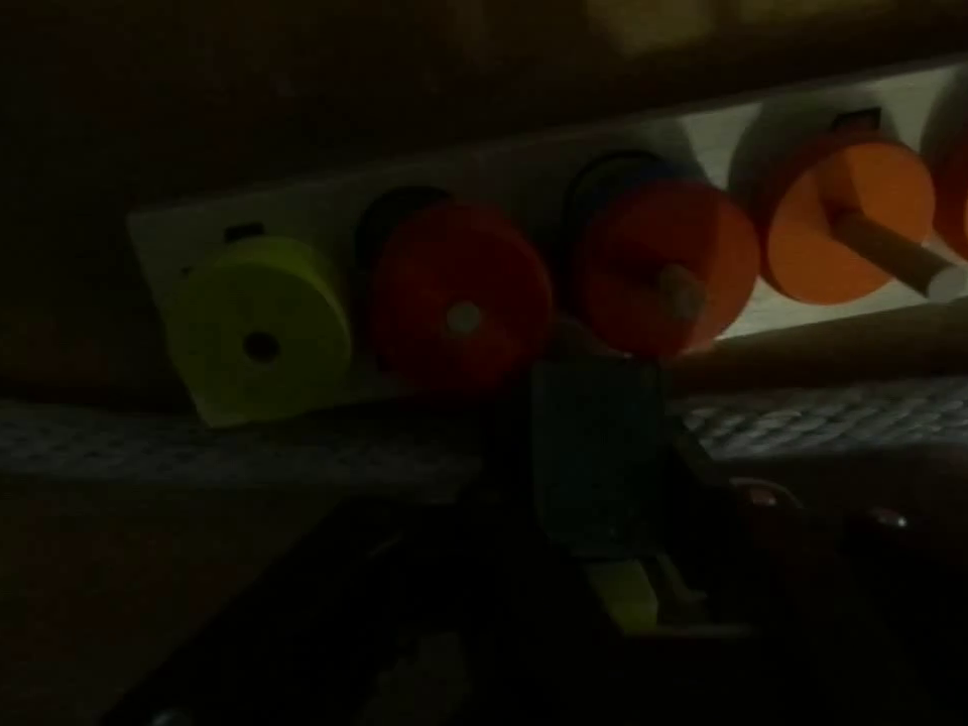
Swinging the camera right or left would put the yellow-green disc farther from the centre of view. Which is it? Format: JSON
=> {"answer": "right"}
Would tapping the peg board @ (734, 141) from the left move it closer to the middle of the image? Format: JSON
=> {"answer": "no"}
